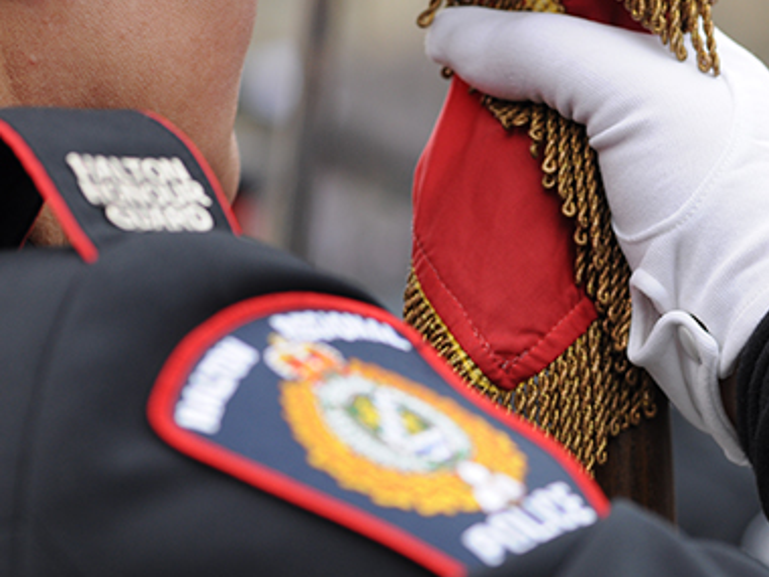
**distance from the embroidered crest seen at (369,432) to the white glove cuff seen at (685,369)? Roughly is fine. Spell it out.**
Nineteen centimetres.

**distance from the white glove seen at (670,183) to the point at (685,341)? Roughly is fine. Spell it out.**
Five centimetres.

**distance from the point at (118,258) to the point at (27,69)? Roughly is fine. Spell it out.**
Twelve centimetres.

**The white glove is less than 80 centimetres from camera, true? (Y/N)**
Y.

